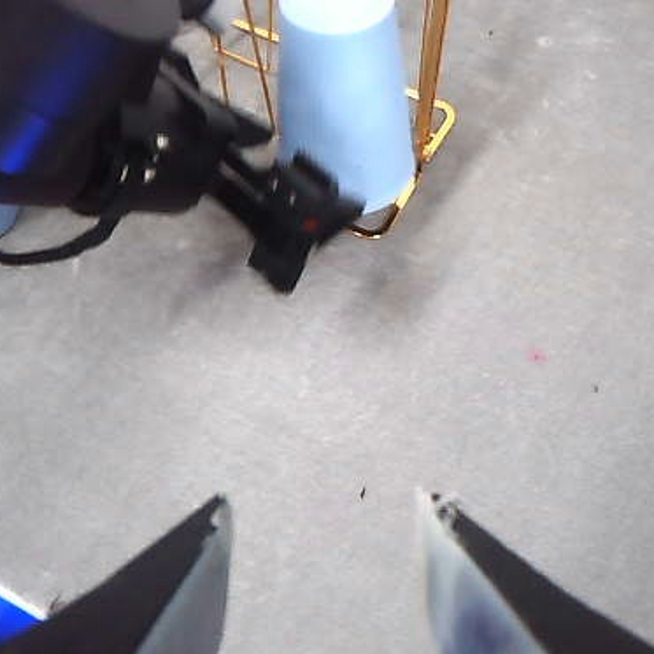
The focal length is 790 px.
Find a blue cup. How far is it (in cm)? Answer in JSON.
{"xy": [342, 76], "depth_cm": 38.5}
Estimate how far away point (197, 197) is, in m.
0.365
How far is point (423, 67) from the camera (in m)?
0.448
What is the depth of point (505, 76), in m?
0.564
